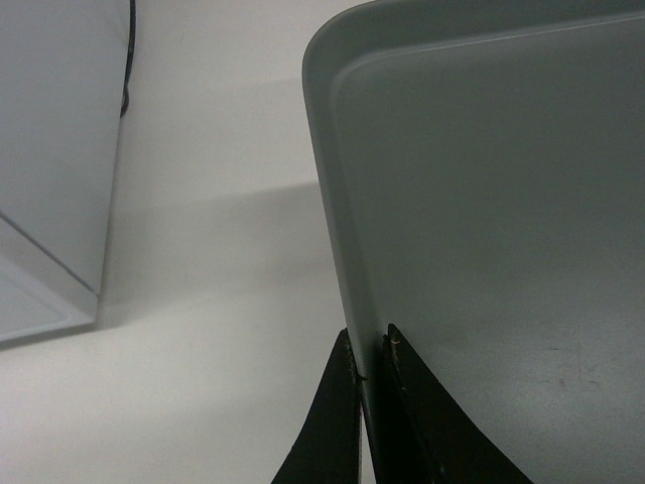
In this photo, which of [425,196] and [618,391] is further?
[425,196]

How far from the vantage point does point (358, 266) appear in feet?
0.38

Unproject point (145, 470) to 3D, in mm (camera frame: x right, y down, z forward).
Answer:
(-78, 93, 170)

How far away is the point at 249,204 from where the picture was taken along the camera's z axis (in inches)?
9.33

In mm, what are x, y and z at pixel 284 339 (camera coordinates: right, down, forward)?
(-23, 43, 195)

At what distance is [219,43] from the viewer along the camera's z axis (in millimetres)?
313

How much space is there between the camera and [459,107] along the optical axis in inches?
5.67

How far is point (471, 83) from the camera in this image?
14.9 cm

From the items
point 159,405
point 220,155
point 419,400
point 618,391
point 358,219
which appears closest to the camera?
point 419,400

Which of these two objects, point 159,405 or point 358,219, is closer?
point 358,219

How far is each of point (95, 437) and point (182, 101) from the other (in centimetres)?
21.5

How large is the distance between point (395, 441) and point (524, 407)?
0.114ft

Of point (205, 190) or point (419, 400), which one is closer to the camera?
point (419, 400)

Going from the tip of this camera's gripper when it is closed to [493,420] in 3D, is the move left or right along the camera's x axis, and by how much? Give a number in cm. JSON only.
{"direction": "right", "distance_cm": 2.9}

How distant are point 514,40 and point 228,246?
0.536ft

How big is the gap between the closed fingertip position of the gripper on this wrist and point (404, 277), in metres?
0.02

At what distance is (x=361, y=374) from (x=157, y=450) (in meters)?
0.13

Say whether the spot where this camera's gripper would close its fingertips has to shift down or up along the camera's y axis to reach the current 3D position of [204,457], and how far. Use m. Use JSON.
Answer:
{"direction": "down", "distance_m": 0.065}

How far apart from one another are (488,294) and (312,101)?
0.278ft

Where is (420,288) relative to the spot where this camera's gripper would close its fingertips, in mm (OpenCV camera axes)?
(16, -12, 12)

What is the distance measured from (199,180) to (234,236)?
0.05 metres

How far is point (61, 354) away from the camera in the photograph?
0.635 ft

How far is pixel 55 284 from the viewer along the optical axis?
0.17 m

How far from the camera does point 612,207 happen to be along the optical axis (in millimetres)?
119

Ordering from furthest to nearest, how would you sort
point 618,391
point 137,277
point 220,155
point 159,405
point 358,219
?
point 220,155 → point 137,277 → point 159,405 → point 358,219 → point 618,391

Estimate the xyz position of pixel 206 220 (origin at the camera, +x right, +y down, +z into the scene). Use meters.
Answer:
(-0.072, -0.016, 0.232)

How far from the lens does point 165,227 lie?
23.1 cm
